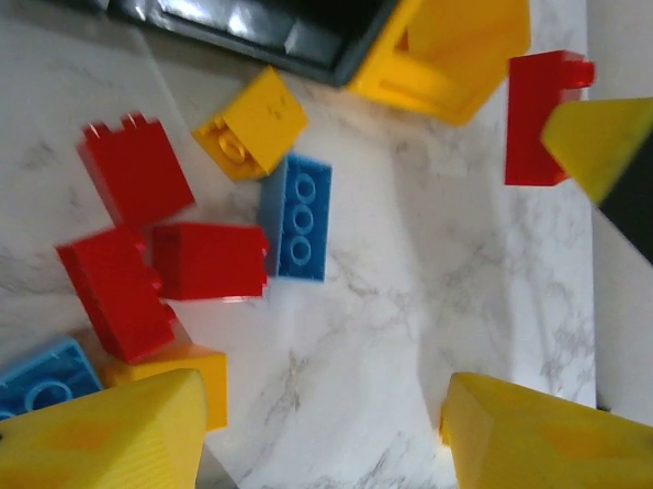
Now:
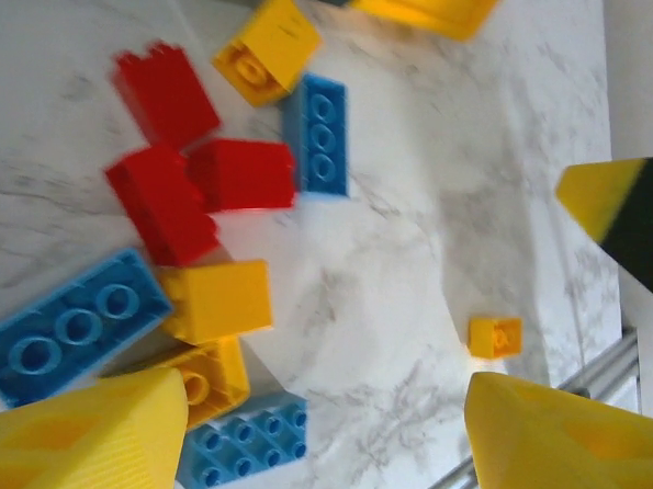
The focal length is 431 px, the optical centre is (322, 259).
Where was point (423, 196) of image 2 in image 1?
[403, 275]
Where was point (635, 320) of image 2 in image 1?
[610, 399]
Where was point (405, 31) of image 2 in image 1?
[398, 112]
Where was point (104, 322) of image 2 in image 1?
hidden
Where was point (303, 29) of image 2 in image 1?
[290, 110]
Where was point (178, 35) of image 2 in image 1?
[158, 106]
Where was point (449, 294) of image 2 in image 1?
[424, 377]
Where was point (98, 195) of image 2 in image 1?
[47, 273]
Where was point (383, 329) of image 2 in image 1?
[351, 416]
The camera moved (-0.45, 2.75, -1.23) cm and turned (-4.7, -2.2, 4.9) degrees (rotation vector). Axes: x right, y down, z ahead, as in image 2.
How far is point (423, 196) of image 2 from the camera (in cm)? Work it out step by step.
Match in image 1: (403, 275)
Lens distortion: small
Corrected for the turn = (403, 275) rotated by (4.7, 2.2, -4.9) degrees = (420, 232)
Disparity in y = 232 − 196 = 36 px
Pixels from centre = 232 − 259 = -27 px
Depth = (focal length × move down − pixels from centre × move ahead) ÷ disparity = (431 × 2.75 − (-27) × (-1.23)) ÷ 36 = (1185.25 − 33.21) ÷ 36 = 1152.04 ÷ 36 = 32.0 cm
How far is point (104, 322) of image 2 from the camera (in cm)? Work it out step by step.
Match in image 1: hidden, so can't triangulate
Depth by eye ≈ 16.5 cm
